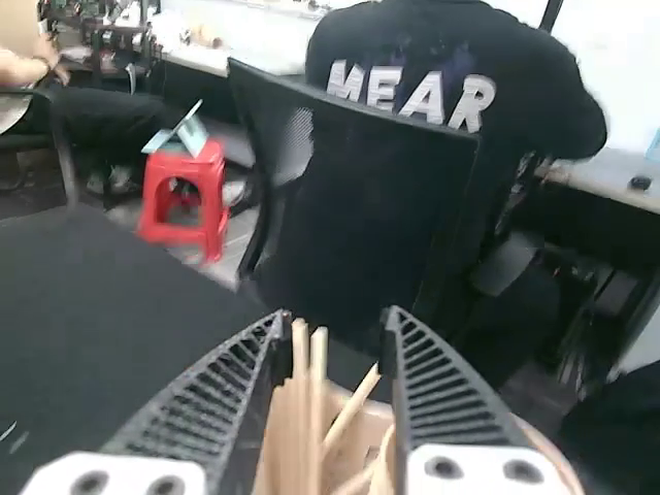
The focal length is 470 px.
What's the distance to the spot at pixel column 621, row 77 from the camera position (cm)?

About 153 centimeters.

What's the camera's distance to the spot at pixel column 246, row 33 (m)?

Maybe 2.07 meters.

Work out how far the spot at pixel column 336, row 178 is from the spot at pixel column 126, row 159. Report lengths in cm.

My estimate is 125 centimeters.

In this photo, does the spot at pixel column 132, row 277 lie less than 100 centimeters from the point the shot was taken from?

yes

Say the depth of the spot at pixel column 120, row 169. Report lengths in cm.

The spot at pixel column 120, row 169 sits about 182 centimeters away.

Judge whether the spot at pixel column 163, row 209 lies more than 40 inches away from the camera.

yes

